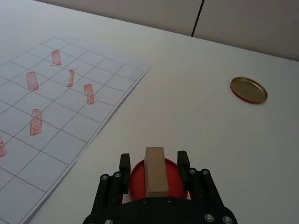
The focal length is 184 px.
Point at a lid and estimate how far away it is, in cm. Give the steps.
Pixel: (248, 90)
Edges: (231, 81), (266, 99)
Span in the image = sqrt((266 - 231)**2 + (99 - 81)**2) = 39 px
True span ~ 7.3 cm
Depth = focal length * true span / span in the image = 184 * 7.3 / 39 = 34.4 cm
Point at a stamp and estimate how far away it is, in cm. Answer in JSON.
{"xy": [155, 172], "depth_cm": 15.6}
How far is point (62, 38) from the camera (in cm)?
36.6
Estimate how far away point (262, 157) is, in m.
0.274
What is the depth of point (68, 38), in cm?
37.0
